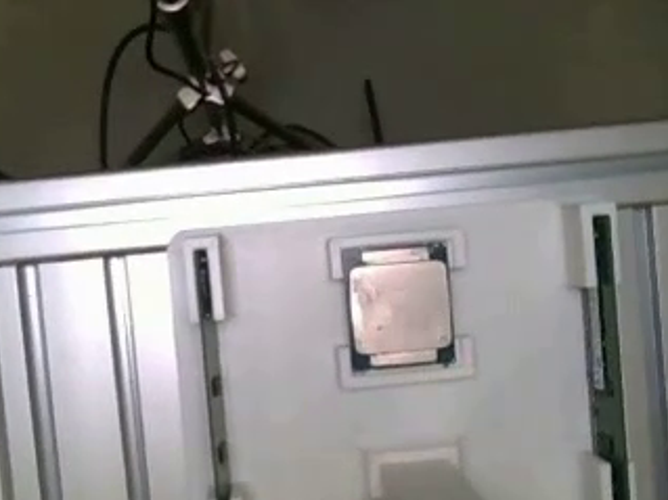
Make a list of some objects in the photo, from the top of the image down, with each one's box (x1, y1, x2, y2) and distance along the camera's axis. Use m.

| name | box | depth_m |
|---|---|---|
| white plastic block | [563, 203, 618, 289] | 0.345 |
| white plastic block | [329, 230, 467, 280] | 0.353 |
| white plastic block | [182, 236, 228, 324] | 0.338 |
| white plastic block | [337, 337, 475, 391] | 0.355 |
| white plastic block | [364, 444, 461, 500] | 0.360 |

